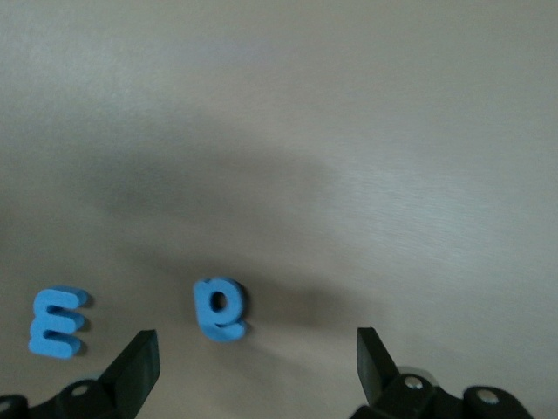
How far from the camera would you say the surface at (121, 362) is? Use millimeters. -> 120 millimetres
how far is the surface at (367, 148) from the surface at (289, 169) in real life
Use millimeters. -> 42 millimetres
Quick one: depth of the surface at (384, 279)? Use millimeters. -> 179 millimetres
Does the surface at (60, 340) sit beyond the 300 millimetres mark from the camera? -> Nope
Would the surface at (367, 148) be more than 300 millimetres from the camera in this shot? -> Nope
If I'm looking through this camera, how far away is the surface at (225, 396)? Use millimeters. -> 186 millimetres
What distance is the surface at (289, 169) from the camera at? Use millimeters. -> 177 millimetres
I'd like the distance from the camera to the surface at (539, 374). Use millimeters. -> 181 millimetres
